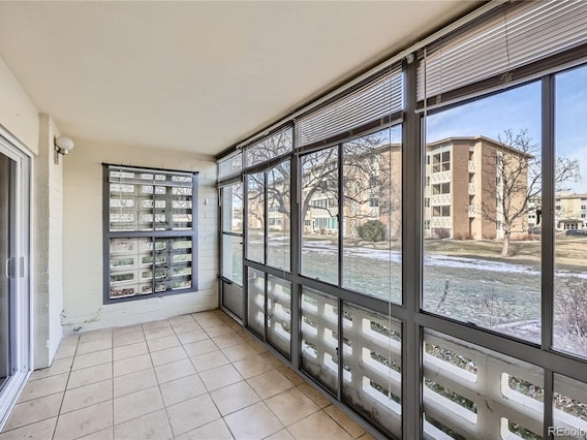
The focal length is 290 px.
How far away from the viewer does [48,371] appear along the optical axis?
107 inches

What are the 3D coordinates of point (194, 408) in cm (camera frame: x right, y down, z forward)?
(-78, 148, 223)

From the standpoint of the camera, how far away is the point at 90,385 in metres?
2.49

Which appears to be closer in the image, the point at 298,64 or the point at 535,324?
the point at 535,324

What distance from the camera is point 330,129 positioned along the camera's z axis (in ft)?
7.73

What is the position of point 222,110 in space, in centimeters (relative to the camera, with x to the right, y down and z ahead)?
(-67, -104, 270)

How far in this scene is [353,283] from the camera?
222 centimetres

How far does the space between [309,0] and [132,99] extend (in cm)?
183

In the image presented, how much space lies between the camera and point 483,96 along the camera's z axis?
4.90ft

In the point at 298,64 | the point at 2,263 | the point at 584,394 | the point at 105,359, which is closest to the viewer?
the point at 584,394

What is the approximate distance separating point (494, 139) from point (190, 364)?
123 inches

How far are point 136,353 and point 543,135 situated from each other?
3.84m

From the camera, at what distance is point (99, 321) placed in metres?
3.76

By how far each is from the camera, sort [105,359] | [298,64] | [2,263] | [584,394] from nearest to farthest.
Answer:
[584,394] < [298,64] < [2,263] < [105,359]

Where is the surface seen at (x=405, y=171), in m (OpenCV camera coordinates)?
(0.69, -0.30, 1.79)

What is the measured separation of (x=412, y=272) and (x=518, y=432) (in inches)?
33.5

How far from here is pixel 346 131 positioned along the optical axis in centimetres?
219

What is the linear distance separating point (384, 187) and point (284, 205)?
4.11ft

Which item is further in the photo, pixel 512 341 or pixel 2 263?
pixel 2 263

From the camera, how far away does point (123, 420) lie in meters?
2.06

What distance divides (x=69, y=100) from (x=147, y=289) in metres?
2.64

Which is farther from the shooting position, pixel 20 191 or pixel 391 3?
pixel 20 191

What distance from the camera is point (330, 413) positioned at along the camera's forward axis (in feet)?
7.28
